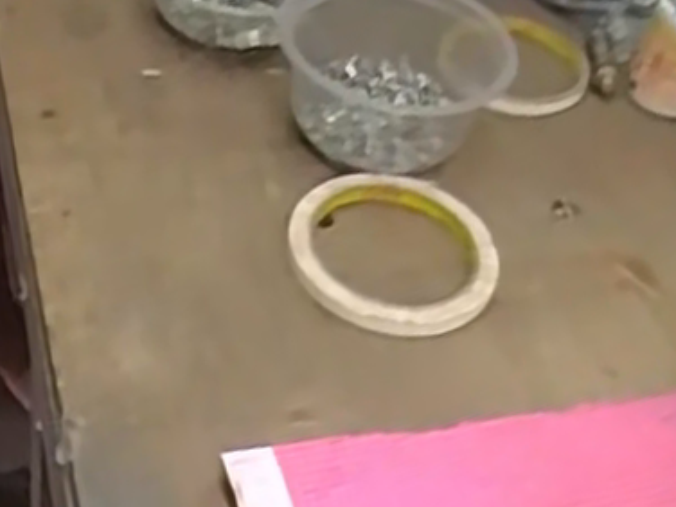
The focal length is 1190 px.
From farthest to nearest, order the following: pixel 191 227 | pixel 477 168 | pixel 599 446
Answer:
pixel 477 168 → pixel 191 227 → pixel 599 446

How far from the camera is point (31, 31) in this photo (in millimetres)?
643

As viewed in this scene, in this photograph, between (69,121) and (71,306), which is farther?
(69,121)

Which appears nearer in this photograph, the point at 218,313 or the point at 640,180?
the point at 218,313

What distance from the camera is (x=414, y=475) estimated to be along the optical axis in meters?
0.47

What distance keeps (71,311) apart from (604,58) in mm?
362

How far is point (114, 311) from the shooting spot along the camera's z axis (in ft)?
1.68

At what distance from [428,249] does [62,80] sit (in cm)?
21.2

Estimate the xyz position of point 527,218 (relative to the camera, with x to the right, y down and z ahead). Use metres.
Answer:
(0.094, -0.017, 0.604)

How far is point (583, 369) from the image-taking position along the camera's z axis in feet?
1.75

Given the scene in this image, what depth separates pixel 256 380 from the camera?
1.626ft

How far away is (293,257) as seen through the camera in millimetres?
549

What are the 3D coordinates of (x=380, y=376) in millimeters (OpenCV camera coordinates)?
(18, 53, 512)

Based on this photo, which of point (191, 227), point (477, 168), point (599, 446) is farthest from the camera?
point (477, 168)

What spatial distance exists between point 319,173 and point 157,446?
0.599 feet

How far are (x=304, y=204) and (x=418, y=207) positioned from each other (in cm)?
5.8

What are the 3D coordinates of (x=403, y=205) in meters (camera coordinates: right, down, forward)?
(0.032, -0.023, 0.591)

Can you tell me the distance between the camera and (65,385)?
48.5 centimetres

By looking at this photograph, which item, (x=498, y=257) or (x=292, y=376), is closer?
(x=292, y=376)

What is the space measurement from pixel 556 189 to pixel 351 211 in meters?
0.11

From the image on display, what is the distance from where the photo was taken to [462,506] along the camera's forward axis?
461 mm

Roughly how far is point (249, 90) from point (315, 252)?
12.8cm

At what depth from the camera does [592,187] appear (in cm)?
63.3
